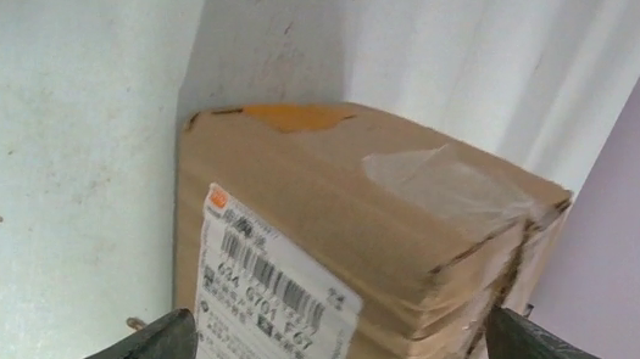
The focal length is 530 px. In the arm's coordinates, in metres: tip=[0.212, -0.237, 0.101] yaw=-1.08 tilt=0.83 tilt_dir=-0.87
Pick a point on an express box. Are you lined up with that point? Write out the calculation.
Express box: at (340, 293)
Going straight down, the gripper lands at: (330, 312)
Gap right in the picture: about 0.003 m
Gap up in the picture: about 0.006 m
Picture right, in the arm's axes = (cos(yaw), sin(yaw)) = (cos(-1.08), sin(-1.08)) = (0.471, -0.882)
Picture up, in the arm's axes = (-sin(yaw), cos(yaw)) = (0.882, 0.471)
Move = gap right * picture right + gap up * picture up = 0.003 * (0.471, -0.882) + 0.006 * (0.882, 0.471) = (0.007, 0.000) m
Goal = tip + move = (0.212, -0.237) + (0.007, 0.000) = (0.219, -0.237) m
Distance to move = sqrt(0.007^2 + 0.000^2) = 0.007 m
Lined up (within 0.02 m)? 0.007 < 0.02, so yes
